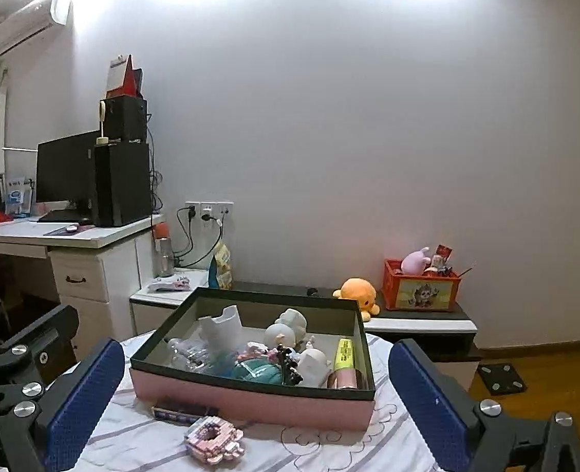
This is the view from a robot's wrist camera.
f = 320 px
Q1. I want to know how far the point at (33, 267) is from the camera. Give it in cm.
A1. 178.5

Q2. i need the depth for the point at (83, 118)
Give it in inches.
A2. 57.8

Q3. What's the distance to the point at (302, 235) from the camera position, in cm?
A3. 147.9

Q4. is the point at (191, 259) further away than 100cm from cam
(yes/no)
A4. Yes.

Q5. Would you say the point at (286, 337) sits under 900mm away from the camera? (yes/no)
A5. Yes.

